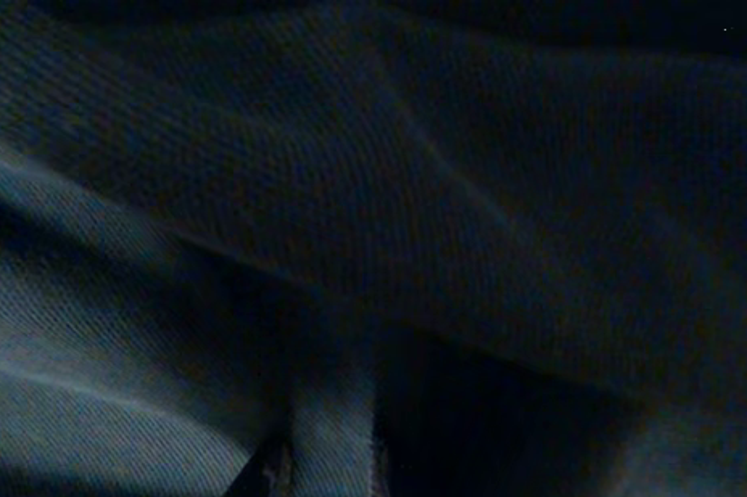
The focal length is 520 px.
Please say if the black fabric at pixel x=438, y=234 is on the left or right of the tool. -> right
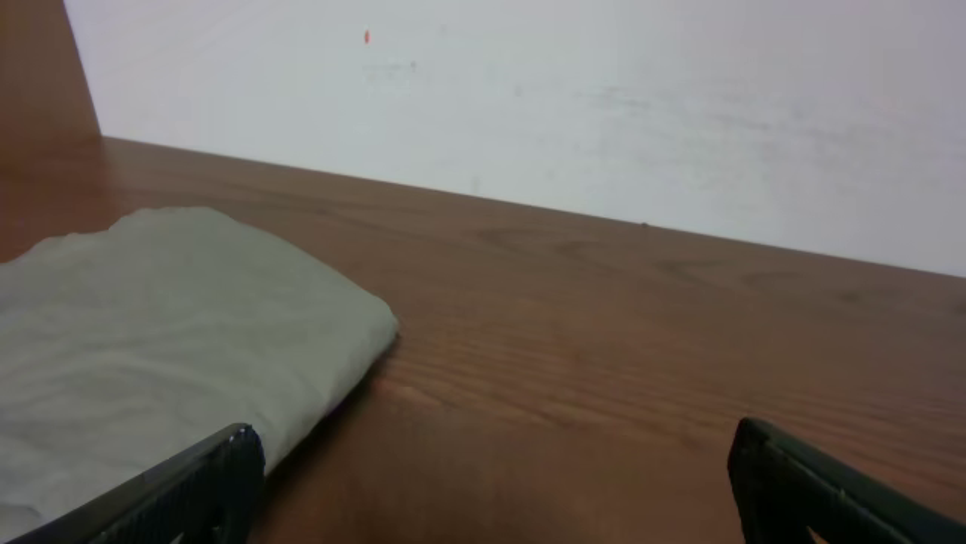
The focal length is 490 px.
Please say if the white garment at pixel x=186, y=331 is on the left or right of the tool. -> left
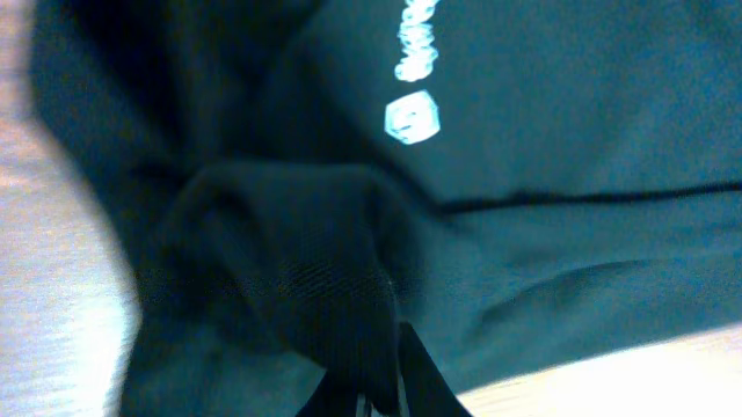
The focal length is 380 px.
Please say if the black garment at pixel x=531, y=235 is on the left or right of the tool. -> right
